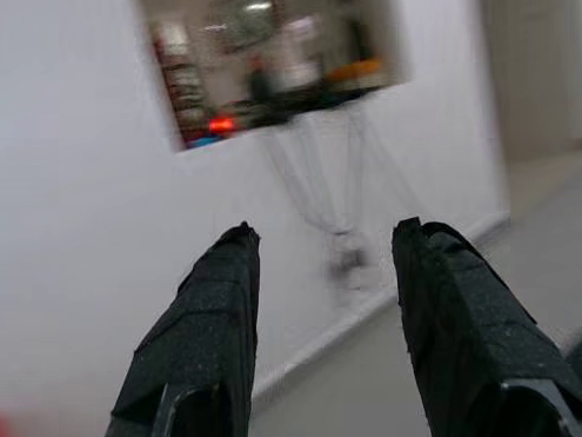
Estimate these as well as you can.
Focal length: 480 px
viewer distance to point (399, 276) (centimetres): 9.7
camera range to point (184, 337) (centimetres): 6.7
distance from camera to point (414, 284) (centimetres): 8.7
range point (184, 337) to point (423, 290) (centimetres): 4.1
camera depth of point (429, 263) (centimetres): 8.2
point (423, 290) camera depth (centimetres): 8.2
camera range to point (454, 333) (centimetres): 7.0
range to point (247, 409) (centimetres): 7.6
